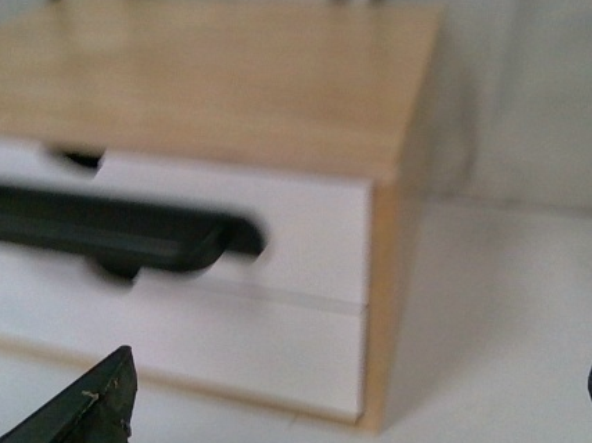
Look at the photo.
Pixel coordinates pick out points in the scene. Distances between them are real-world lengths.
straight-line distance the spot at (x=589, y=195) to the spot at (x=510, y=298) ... 15.8 cm
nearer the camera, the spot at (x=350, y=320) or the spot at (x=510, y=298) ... the spot at (x=350, y=320)
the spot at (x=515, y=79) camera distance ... 48.7 cm
